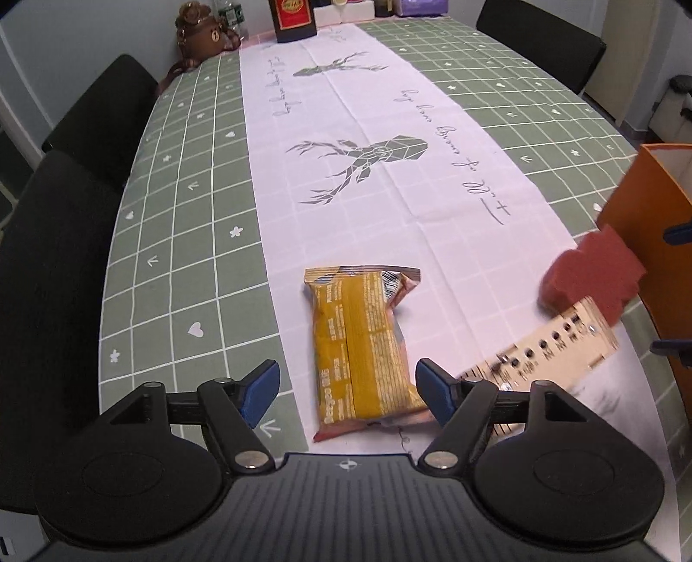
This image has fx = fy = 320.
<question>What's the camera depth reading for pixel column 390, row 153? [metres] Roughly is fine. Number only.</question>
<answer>0.34</answer>
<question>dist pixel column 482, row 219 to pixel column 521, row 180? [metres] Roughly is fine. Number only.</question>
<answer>0.09</answer>
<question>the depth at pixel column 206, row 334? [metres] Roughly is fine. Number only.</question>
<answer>0.25</answer>
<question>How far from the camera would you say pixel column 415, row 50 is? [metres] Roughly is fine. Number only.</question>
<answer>0.50</answer>
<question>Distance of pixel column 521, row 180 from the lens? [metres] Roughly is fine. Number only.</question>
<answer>0.31</answer>
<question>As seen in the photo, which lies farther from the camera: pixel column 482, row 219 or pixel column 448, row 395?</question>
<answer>pixel column 482, row 219</answer>
